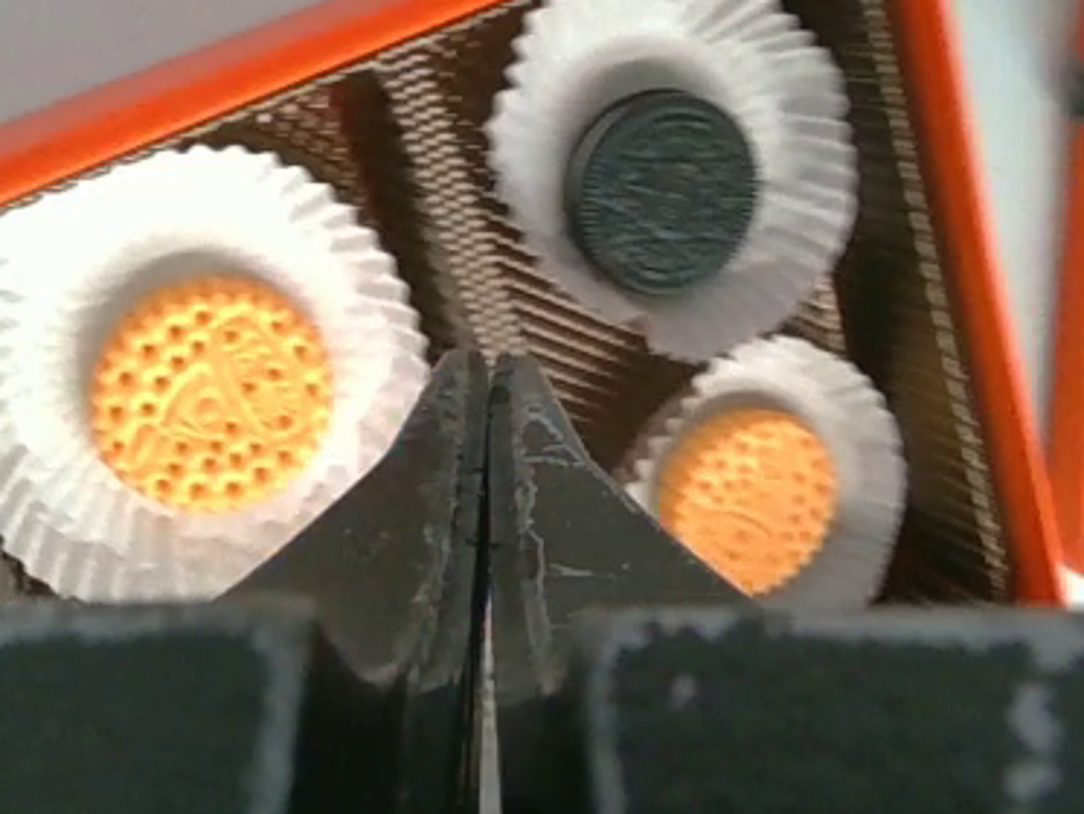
width of the orange cookie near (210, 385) more than 0.024 metres? -> Yes
Which way must the orange cookie move to be centred horizontally in the photo, right or left? -> Right
